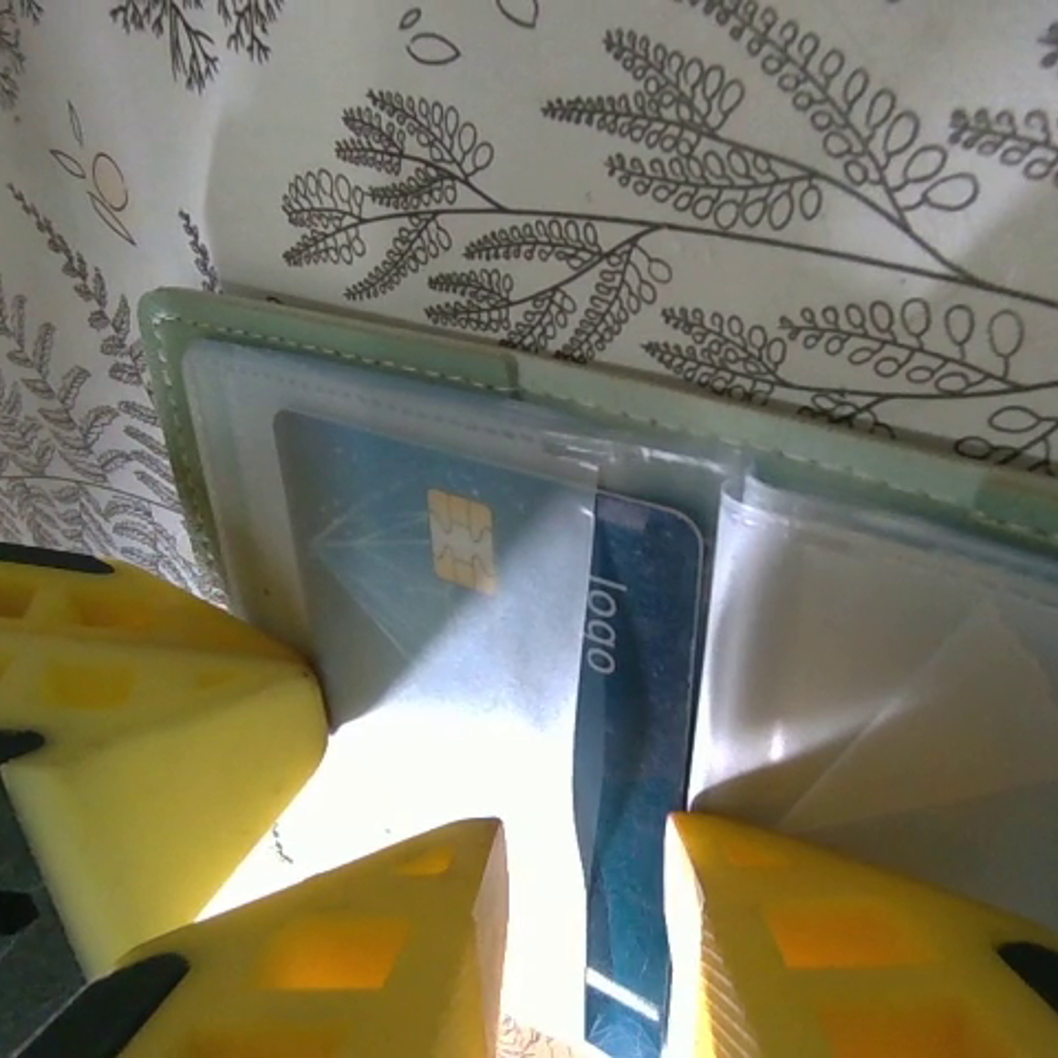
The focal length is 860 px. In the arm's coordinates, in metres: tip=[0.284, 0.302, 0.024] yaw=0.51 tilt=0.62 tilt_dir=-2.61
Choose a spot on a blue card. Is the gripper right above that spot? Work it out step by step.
Blue card: at (638, 662)
Spot straight below the gripper: (623, 817)
Error right in the image: about 0.002 m
Error up in the image: about 0.022 m
Image right, in the arm's axes = (cos(yaw), sin(yaw)) = (cos(0.51), sin(0.51)) = (0.873, 0.488)
Image up, in the arm's axes = (-sin(yaw), cos(yaw)) = (-0.488, 0.873)
Move = error right * image right + error up * image up = 0.002 * (0.873, 0.488) + 0.022 * (-0.488, 0.873) = (-0.009, 0.020) m
New position = tip + move = (0.284, 0.302) + (-0.009, 0.020) = (0.275, 0.322) m
Distance to move = sqrt((-0.009)^2 + 0.020^2) = 0.022 m
Lined up (within 0.02 m)? 0.022 >= 0.02, so no
